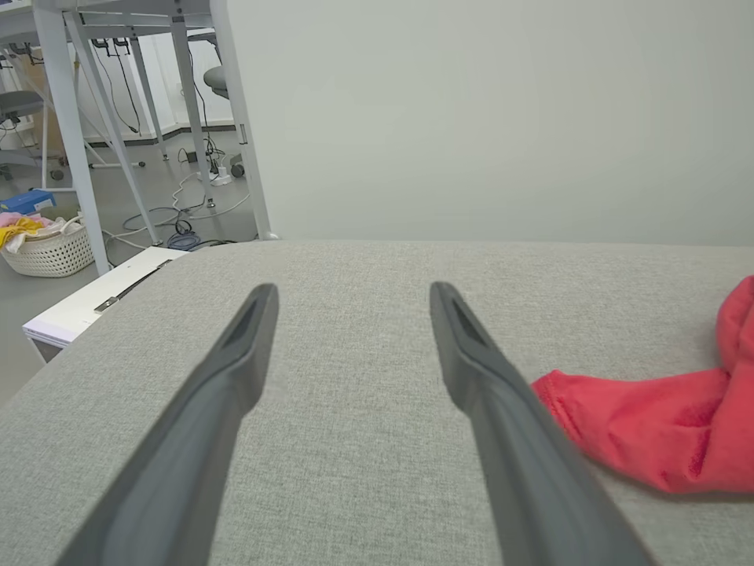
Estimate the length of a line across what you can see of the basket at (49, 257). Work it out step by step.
Real size ≈ 12.6 cm
Edges: (42, 239), (58, 276)
Size in pixels = sqrt((58 - 42)^2 + (276 - 239)^2) = 40 px
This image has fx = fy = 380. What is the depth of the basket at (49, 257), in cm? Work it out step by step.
Depth = focal length * real size / size in pixels = 380 * 12.6 / 40 = 119.7 cm
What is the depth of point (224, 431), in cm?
6.9
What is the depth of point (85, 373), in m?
0.31
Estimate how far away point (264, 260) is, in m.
0.44
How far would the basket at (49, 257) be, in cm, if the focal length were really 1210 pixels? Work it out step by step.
Depth = focal length * real size / size in pixels = 1210 * 12.6 / 40 = 381.1 cm
